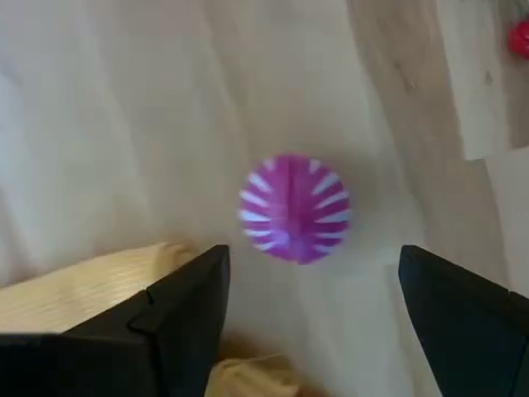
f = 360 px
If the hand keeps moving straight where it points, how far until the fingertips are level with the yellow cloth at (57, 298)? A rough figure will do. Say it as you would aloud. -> Six centimetres.
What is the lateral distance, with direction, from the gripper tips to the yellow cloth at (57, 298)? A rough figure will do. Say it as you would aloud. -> Left thirteen centimetres.
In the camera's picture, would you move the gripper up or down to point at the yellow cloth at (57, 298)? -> Down.
